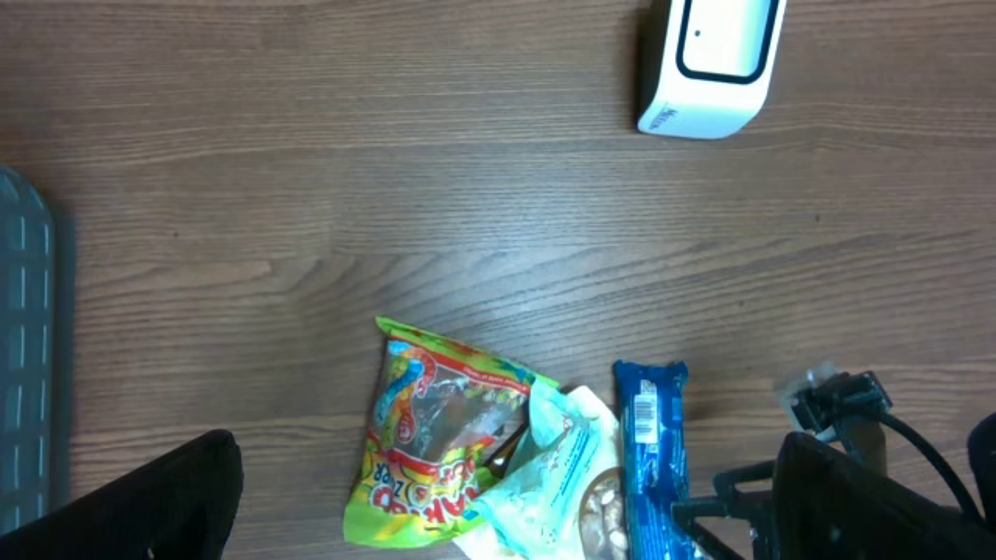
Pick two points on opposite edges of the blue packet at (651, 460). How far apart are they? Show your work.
True span ~ 4.5 cm
Edges: (624, 461), (685, 459)
Span in pixels = sqrt((685 - 624)**2 + (461 - 459)**2) = 61 px
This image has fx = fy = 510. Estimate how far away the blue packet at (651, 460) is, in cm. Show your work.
Distance from the camera = focal length * true span / span in pixels = 510 * 4.5 / 61 = 37.6 cm
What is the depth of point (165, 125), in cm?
39.6
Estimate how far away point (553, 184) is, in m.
0.43
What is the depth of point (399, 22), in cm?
42.3
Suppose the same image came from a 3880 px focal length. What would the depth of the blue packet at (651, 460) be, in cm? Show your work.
Distance from the camera = focal length * true span / span in pixels = 3880 * 4.5 / 61 = 286.2 cm
